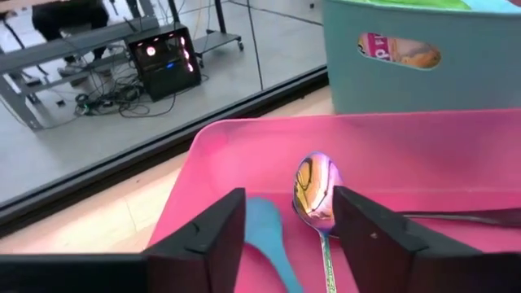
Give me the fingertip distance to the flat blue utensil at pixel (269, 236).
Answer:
Roughly 7.8 cm.
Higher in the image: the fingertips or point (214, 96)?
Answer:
Point (214, 96).
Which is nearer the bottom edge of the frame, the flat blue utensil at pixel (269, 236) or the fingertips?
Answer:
The flat blue utensil at pixel (269, 236).
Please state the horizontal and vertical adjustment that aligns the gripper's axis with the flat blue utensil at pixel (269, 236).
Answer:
0.6 cm left; 5.9 cm down.
